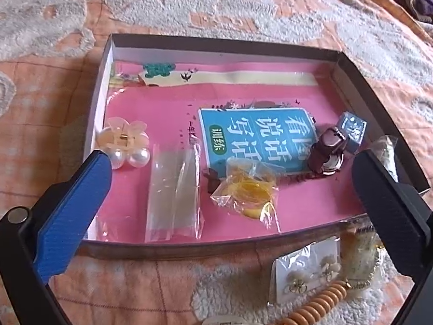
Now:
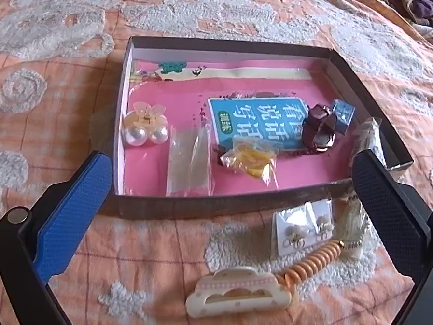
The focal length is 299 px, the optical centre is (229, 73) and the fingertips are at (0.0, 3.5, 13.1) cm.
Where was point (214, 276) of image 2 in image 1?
out of view
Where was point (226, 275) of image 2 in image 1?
out of view
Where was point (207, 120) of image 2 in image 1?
[197, 139]
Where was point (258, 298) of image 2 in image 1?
out of view
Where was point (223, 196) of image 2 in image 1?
[213, 242]
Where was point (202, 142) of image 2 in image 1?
[189, 168]
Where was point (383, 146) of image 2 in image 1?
[397, 169]
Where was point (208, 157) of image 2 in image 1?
[197, 186]
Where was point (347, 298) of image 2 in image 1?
out of view
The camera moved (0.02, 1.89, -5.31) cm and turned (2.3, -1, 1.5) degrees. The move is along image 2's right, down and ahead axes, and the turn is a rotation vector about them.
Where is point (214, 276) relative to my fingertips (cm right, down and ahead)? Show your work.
Match in image 1: out of view, so can't triangulate
Depth ~ 17.8 cm
Right of the camera ~ -1.1 cm
Down from the camera ~ 14.6 cm
From the fingertips = (right, down, depth) - fingertips = (-1.1, 14.6, 17.8) - (0.0, 3.5, 13.1) = (-1.1, 11.1, 4.7) cm
Between the fingers? no
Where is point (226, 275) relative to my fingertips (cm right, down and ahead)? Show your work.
Match in image 1: out of view, so can't triangulate
Depth ~ 17.7 cm
Right of the camera ~ -0.2 cm
Down from the camera ~ 14.4 cm
From the fingertips = (right, down, depth) - fingertips = (-0.2, 14.4, 17.7) - (0.0, 3.5, 13.1) = (-0.2, 10.9, 4.6) cm
Between the fingers? no
